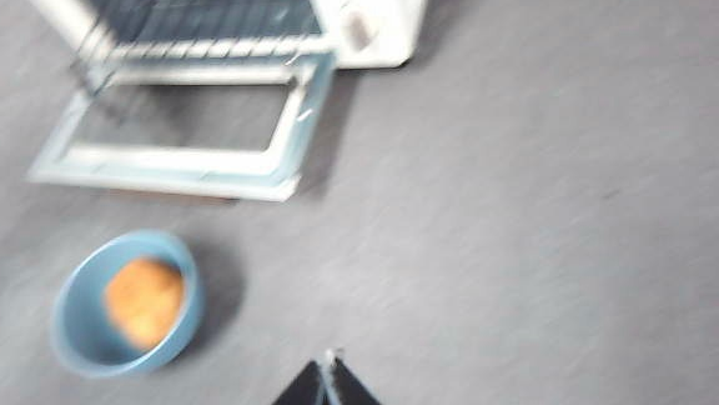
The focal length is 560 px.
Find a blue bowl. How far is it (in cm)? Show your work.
Location: (88, 341)
Edges: (52, 331), (200, 281)
Size in the image = √((200 − 52)² + (331 − 281)²) = 156 px
Real size ≈ 12.4 cm
Depth = focal length × real size ÷ size in the image = 560 × 12.4 ÷ 156 = 44.5 cm
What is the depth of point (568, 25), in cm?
50.6
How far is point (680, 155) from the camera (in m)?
0.421
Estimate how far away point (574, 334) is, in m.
0.387
